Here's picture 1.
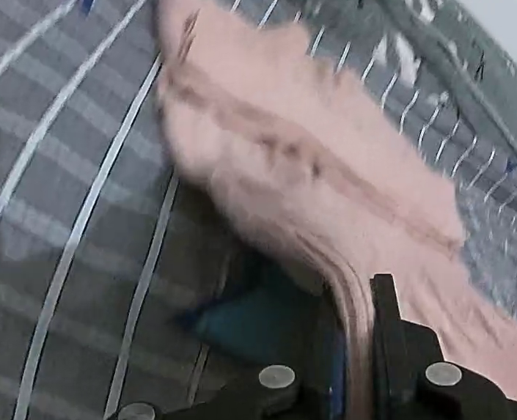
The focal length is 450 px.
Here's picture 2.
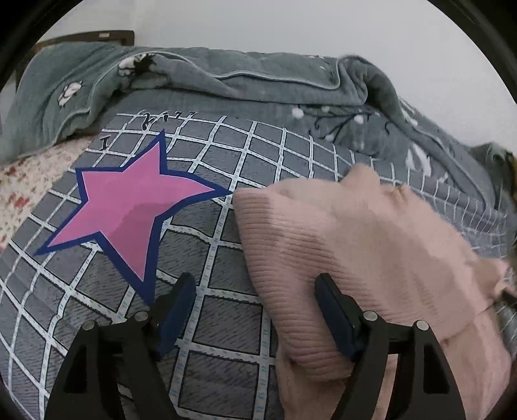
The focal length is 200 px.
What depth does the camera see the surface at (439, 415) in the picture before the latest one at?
Close to 7.6 centimetres.

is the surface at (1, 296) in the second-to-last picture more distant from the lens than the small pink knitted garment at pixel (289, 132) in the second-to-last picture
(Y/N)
N

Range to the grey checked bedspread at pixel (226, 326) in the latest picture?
Around 9.6 centimetres.

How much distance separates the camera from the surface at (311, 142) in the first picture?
That's 35.8 centimetres.

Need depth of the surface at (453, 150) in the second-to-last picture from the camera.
Close to 65.1 centimetres.

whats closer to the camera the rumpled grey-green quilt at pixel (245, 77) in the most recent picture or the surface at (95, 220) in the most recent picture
The closer one is the surface at (95, 220) in the most recent picture.

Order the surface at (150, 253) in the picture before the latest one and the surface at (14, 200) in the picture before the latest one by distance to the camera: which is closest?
The surface at (14, 200) in the picture before the latest one, I think.

